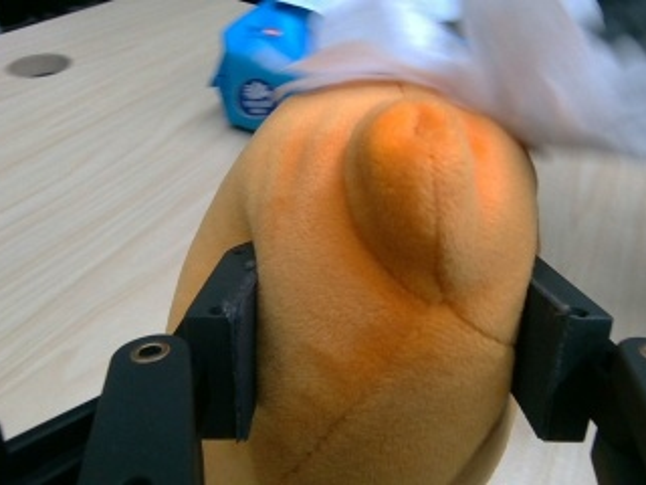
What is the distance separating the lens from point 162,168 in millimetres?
297

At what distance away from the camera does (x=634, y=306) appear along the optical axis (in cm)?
23.3

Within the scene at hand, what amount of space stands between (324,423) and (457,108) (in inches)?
2.40

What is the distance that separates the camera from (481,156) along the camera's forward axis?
74mm

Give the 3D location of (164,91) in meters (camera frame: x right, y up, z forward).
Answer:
(-0.132, 0.126, 0.369)

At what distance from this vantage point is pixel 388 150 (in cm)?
7.0

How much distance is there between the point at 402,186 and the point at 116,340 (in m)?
0.182

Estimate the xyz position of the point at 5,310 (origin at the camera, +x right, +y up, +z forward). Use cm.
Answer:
(-15.3, -3.3, 21.4)

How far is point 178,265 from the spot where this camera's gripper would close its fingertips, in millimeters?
155

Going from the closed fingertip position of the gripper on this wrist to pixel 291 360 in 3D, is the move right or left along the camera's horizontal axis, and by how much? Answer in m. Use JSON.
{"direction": "left", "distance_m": 0.019}

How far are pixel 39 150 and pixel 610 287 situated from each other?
37.3 centimetres

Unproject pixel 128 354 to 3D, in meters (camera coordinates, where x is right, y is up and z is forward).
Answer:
(-0.029, -0.016, 0.065)

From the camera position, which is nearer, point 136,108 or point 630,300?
point 630,300

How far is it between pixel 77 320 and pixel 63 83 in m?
0.254

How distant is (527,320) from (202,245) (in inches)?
2.96

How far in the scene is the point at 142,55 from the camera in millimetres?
416

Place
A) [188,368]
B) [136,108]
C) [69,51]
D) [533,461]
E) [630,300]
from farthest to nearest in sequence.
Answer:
1. [69,51]
2. [136,108]
3. [630,300]
4. [533,461]
5. [188,368]

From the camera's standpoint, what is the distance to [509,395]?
8.4 cm

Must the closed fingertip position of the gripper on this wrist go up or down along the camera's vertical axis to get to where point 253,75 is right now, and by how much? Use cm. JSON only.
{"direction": "up", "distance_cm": 11.8}

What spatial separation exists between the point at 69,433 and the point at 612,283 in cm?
27.1

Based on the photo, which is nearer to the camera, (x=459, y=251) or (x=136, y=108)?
(x=459, y=251)

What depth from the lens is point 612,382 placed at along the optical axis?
6.5cm

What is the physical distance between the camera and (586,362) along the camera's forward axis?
7.0 cm

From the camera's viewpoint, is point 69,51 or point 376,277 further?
point 69,51

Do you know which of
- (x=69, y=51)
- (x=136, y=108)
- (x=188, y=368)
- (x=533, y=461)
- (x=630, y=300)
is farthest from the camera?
(x=69, y=51)

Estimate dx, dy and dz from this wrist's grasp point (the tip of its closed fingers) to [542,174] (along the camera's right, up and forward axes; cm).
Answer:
(14.7, 5.7, 20.1)

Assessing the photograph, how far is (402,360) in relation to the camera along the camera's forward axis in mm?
73
